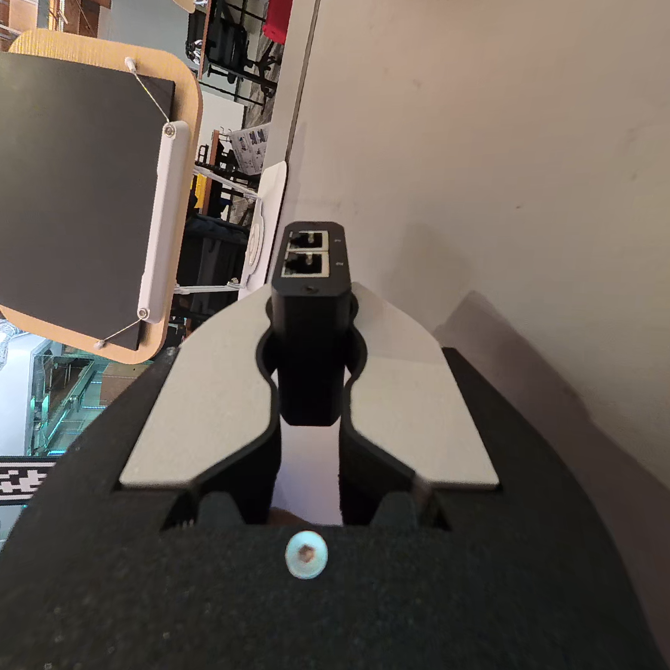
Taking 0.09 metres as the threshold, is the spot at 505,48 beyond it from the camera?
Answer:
yes
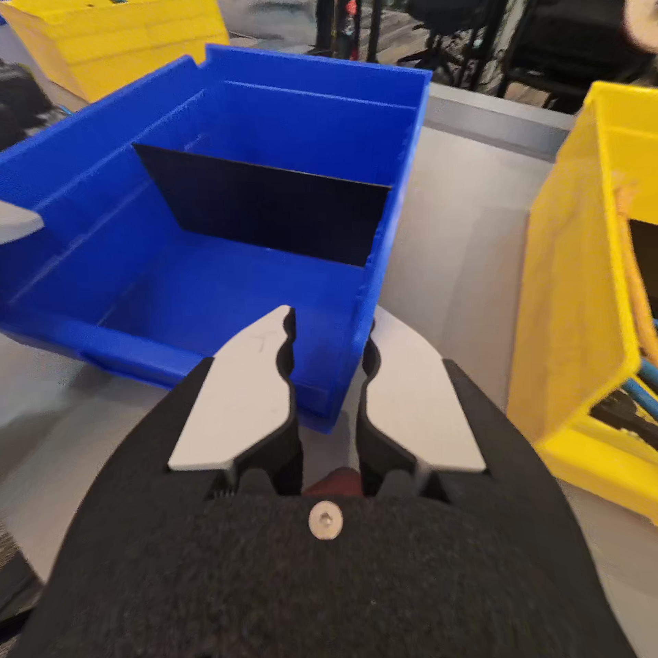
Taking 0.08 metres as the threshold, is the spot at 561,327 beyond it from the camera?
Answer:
yes
